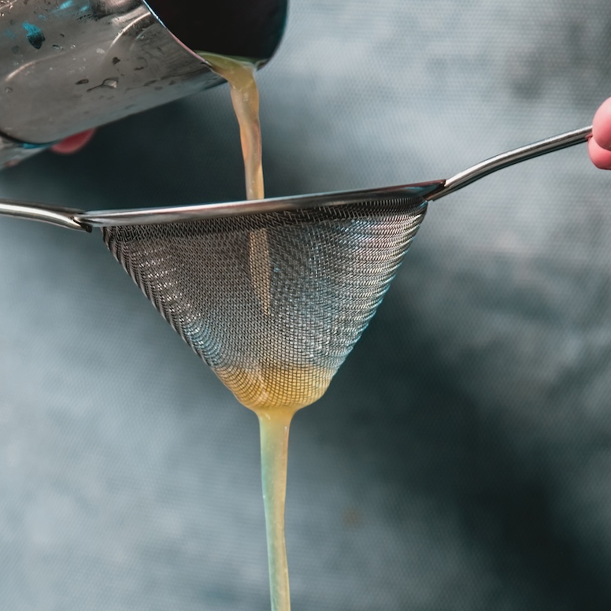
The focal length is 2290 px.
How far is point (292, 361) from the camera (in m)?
0.677
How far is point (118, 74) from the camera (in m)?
0.674
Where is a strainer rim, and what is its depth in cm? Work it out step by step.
Location: (257, 207)
Edges: (79, 221), (444, 182)
Size in the image = sqrt((444 - 79)^2 + (221 - 182)^2) = 367 px
Real size: about 10.3 cm
Depth = focal length * real size / size in the image = 2290 * 10.3 / 367 = 64.3 cm
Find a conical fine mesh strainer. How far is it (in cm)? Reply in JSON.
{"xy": [272, 274], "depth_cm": 67.0}
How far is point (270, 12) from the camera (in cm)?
72.5
